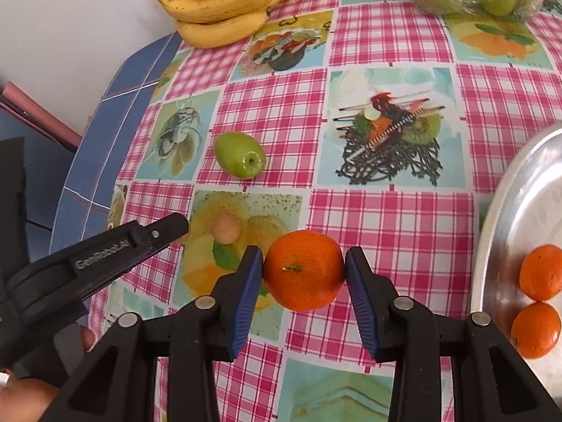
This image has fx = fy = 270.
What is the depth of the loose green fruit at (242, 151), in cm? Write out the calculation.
True size ≈ 3.7 cm
Endpoints: (223, 170), (255, 139)
Size in pixels = √((255 - 223)² + (170 - 139)²) = 45 px
Depth = focal length · true size / size in pixels = 270 · 3.7 / 45 = 22.2 cm
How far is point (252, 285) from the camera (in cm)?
9.7
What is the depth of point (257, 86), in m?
0.274
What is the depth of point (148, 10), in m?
0.405
